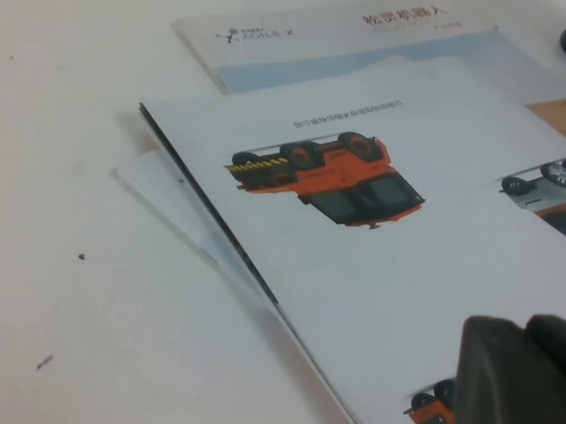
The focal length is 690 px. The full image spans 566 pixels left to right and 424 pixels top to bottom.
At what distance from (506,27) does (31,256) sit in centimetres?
34.3

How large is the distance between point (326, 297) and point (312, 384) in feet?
0.12

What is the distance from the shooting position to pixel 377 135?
1.137 ft

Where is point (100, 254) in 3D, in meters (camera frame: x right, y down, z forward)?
(-0.071, 0.017, 0.266)

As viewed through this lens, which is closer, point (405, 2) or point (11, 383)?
point (11, 383)

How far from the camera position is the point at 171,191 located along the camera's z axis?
295 millimetres

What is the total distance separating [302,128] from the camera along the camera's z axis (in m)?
0.34

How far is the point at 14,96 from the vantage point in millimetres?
328

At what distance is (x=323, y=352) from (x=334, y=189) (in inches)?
3.53

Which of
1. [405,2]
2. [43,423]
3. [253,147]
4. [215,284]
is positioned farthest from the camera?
[405,2]

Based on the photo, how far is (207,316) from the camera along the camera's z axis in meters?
0.25

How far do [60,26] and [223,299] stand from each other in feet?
0.67

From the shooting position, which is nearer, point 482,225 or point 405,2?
point 482,225

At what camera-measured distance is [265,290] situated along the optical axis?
26.1 cm

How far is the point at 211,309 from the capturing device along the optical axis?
25.6 cm

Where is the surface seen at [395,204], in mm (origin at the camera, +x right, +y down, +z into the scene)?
(50, -4, 307)

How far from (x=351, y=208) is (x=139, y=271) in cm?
9.6

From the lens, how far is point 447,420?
0.683 feet

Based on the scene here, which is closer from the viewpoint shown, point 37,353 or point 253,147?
point 37,353

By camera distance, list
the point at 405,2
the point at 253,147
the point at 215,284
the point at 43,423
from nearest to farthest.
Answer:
the point at 43,423
the point at 215,284
the point at 253,147
the point at 405,2

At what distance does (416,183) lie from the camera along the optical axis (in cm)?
32.1

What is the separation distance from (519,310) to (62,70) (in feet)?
0.80

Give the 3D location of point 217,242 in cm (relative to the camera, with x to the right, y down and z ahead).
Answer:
(-2.6, 1.2, 27.8)
